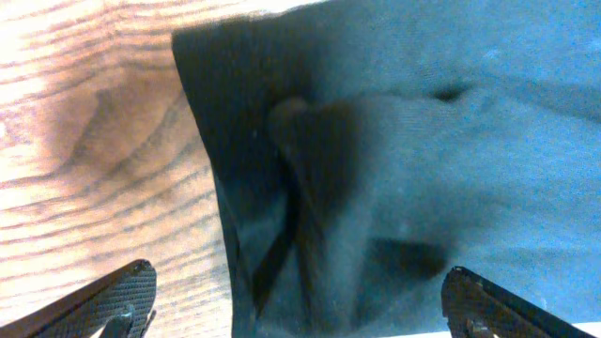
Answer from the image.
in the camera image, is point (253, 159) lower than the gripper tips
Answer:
no
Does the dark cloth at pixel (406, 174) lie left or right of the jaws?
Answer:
right
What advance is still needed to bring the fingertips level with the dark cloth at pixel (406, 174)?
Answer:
3.2 centimeters
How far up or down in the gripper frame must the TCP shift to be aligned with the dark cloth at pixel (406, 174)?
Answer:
up by 2.0 centimeters
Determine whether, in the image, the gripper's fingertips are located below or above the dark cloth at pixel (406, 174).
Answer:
below
